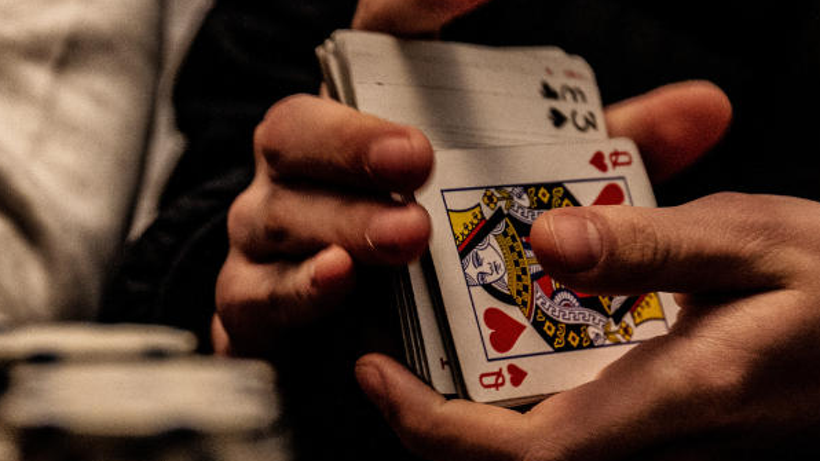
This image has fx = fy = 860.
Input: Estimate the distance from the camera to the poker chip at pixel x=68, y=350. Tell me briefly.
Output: 13.6 cm from the camera.
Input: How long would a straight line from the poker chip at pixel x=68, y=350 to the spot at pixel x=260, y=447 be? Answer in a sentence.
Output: The distance is about 3.4 cm.
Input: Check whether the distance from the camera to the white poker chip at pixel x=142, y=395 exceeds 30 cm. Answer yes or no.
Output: No
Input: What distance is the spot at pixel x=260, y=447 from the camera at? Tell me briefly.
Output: Approximately 13.6 cm.
